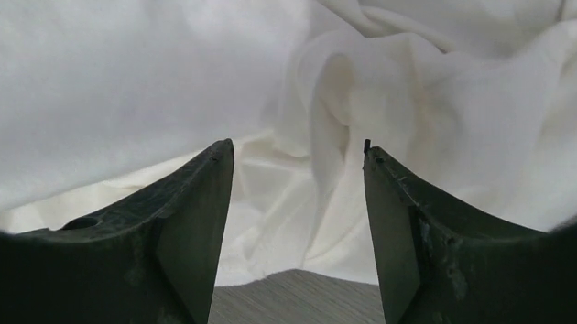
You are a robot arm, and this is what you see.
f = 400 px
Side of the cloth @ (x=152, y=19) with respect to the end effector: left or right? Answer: From what I can see, left.
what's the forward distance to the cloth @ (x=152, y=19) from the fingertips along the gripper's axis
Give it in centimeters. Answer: 7.4 centimeters more.
